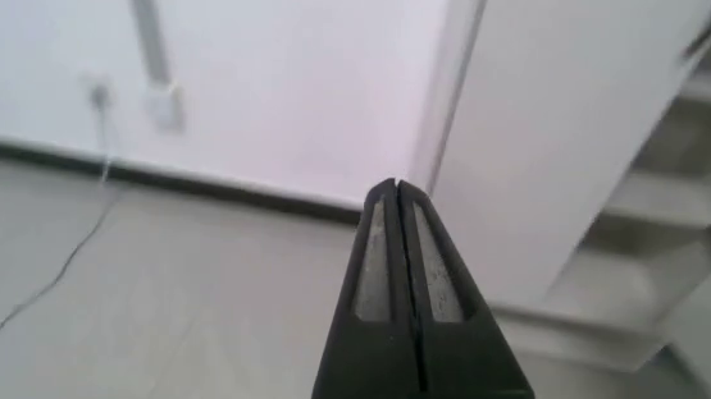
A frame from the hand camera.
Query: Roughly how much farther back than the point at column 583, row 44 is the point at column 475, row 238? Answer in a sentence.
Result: Measured from the camera, the point at column 475, row 238 sits behind the point at column 583, row 44 by 178 mm.
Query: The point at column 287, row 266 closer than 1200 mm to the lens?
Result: yes
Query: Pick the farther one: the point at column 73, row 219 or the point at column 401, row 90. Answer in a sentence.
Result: Between the point at column 73, row 219 and the point at column 401, row 90, the more distant from the lens is the point at column 73, row 219.
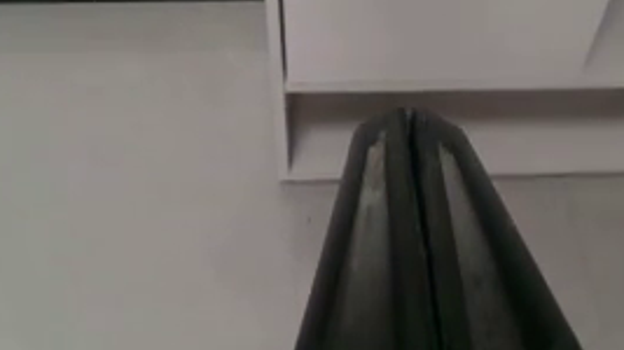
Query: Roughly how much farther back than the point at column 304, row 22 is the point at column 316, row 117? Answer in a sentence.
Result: Measured from the camera, the point at column 316, row 117 sits behind the point at column 304, row 22 by 157 mm.
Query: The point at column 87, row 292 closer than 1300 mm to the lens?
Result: yes
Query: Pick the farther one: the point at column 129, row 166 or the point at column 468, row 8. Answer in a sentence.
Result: Between the point at column 129, row 166 and the point at column 468, row 8, the more distant from the lens is the point at column 129, row 166.
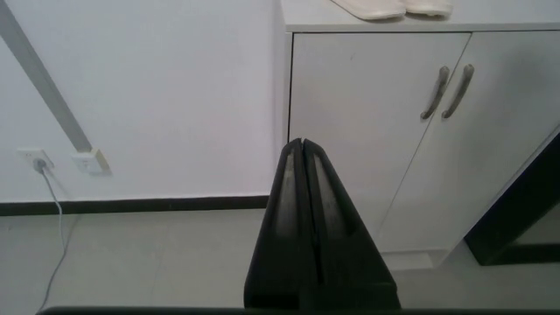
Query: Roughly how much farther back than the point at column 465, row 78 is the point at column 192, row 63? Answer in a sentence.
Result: Measured from the camera, the point at column 192, row 63 sits behind the point at column 465, row 78 by 216 mm.
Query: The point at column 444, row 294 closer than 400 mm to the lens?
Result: no
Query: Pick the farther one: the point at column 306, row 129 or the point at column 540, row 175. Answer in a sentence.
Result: Between the point at column 306, row 129 and the point at column 540, row 175, the more distant from the lens is the point at column 540, row 175.
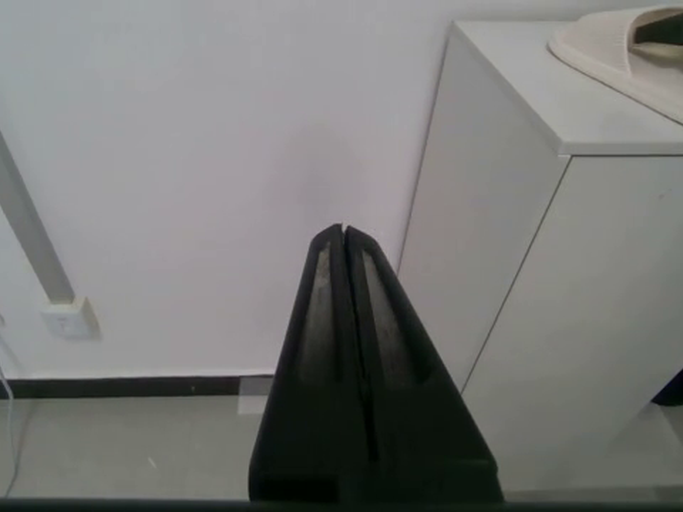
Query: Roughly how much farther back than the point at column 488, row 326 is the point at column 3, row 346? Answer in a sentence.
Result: Measured from the camera, the point at column 3, row 346 sits behind the point at column 488, row 326 by 297 mm.
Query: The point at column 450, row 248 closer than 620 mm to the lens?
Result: yes
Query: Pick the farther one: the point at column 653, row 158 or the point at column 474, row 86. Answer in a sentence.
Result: Between the point at column 653, row 158 and the point at column 474, row 86, the more distant from the lens is the point at column 474, row 86.
